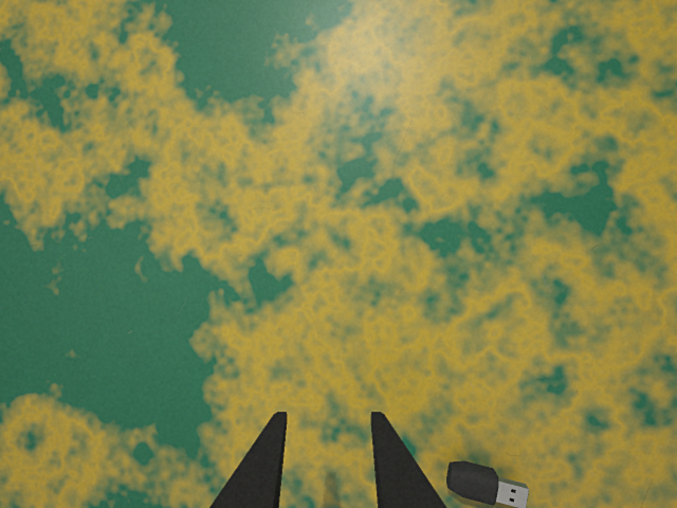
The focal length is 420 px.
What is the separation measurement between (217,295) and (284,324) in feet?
0.115

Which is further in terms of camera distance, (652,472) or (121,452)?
(121,452)

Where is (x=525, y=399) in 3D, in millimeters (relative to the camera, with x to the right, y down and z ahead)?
(78, 61, 177)

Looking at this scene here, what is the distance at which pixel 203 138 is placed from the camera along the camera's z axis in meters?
0.205

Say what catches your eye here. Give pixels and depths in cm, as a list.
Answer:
- plug (485, 485): 16.5 cm

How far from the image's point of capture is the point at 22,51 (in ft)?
0.731

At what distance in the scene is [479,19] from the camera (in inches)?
7.43

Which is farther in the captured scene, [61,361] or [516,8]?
[61,361]

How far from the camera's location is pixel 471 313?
0.182 metres

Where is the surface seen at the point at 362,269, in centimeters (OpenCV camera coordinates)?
(1.1, 0.7, 19.0)

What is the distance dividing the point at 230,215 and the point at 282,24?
9.5 centimetres

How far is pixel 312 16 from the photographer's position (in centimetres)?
20.0

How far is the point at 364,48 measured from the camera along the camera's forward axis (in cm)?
19.6

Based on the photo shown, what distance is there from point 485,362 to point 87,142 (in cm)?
21.8

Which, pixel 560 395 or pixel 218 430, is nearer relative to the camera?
pixel 560 395

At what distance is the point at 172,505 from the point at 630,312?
8.62 inches

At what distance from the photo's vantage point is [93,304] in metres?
0.208

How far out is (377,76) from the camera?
0.194 meters
